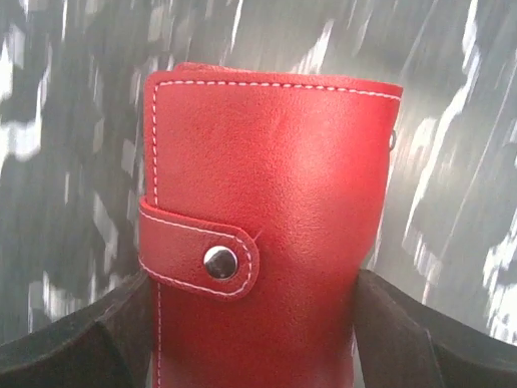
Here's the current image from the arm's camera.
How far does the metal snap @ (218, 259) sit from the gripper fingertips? Approx. 1.5 in
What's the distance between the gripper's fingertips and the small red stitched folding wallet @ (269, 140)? Approx. 2.2 in
